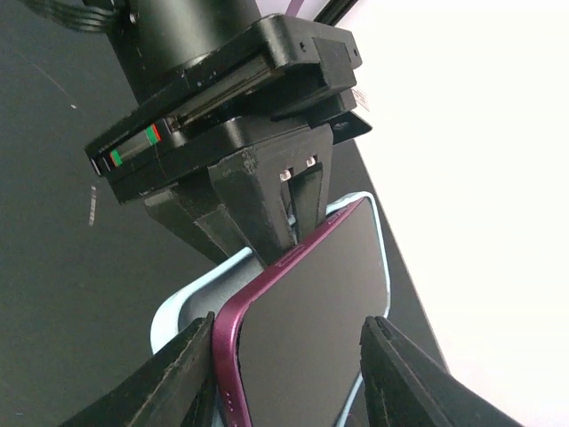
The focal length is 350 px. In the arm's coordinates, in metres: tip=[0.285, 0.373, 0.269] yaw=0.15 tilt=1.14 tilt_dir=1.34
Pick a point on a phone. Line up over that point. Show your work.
Phone: pixel (285, 342)
Spot straight below the gripper: (285, 337)
Error right in the image ≈ 0.001 m
Error up in the image ≈ -0.001 m
Image right, in the arm's axes = (cos(yaw), sin(yaw)) = (cos(0.15), sin(0.15)) = (0.989, 0.149)
Image up, in the arm's axes = (-sin(yaw), cos(yaw)) = (-0.149, 0.989)
Move = error right × image right + error up × image up = 0.001 × (0.989, 0.149) + (-0.001) × (-0.149, 0.989) = (0.001, -0.001) m
Target = tip + move = (0.285, 0.373) + (0.001, -0.001) = (0.286, 0.372) m
Distance to move = √(0.001² + (-0.001)²) = 0.001 m
Already lined up (within 0.02 m)? 0.001 < 0.02, so yes
